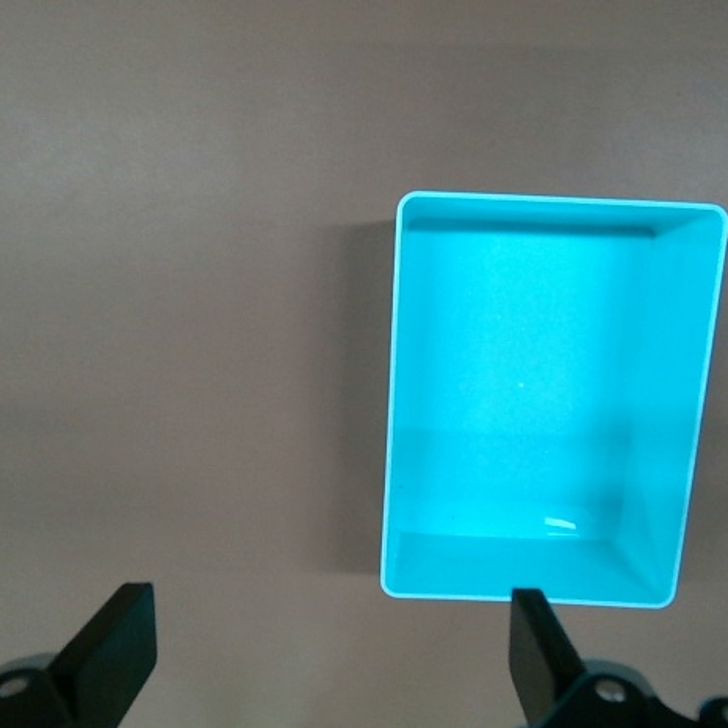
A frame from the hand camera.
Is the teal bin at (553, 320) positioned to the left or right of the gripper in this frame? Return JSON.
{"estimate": "right"}
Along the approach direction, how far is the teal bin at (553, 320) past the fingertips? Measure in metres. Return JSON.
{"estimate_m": 0.384}
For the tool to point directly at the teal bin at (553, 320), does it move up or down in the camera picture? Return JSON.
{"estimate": "up"}
